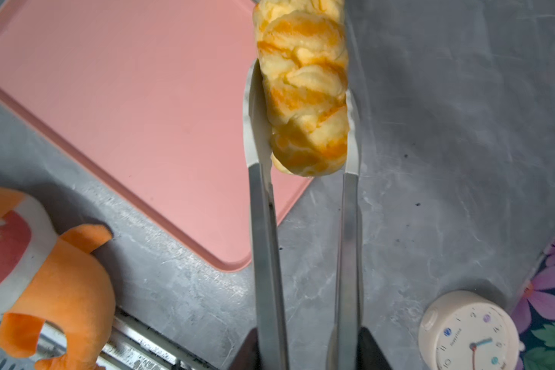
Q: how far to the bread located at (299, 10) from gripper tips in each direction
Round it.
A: Left 0 centimeters, up 11 centimeters and forward 12 centimeters.
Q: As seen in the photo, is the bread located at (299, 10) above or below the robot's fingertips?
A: Above.
